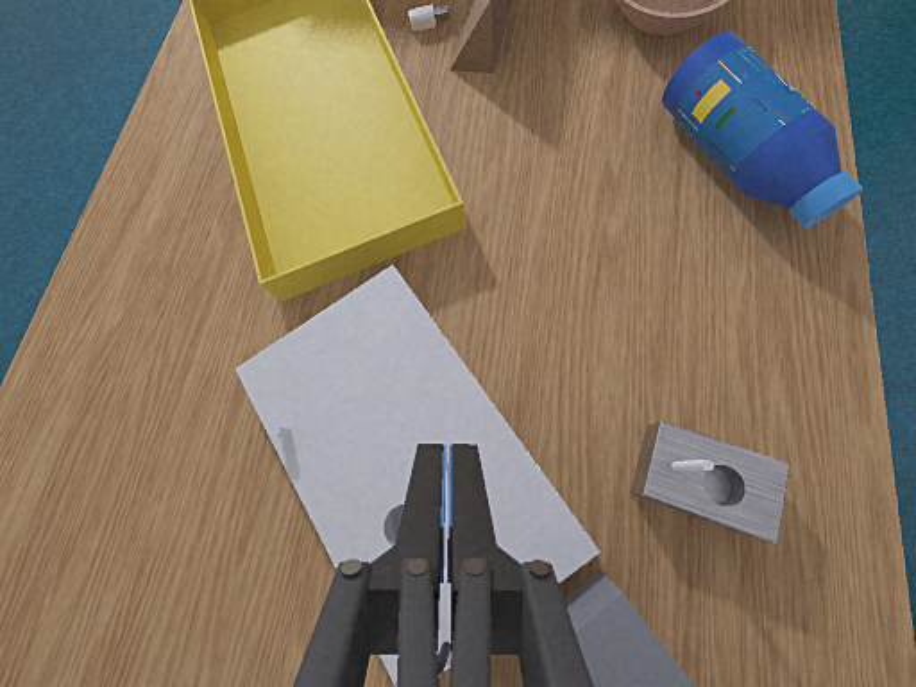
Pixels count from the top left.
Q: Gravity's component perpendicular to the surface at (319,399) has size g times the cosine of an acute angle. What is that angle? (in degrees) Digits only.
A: 0
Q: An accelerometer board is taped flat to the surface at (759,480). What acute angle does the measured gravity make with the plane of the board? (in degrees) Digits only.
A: 90
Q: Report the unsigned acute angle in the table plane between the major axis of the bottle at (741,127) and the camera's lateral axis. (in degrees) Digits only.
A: 63
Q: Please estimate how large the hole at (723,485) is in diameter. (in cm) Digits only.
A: 1.9
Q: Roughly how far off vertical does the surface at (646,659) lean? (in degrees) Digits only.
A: 90
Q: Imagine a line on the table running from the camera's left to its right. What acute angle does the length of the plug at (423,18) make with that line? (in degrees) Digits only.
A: 8
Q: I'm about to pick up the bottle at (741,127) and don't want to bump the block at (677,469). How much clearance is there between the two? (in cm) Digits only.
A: 13.6
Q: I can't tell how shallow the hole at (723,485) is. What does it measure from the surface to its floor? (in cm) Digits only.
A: 1.4
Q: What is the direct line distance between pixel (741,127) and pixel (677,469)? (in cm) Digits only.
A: 19.7
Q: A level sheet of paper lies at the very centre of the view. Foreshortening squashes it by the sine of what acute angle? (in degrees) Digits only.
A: 72
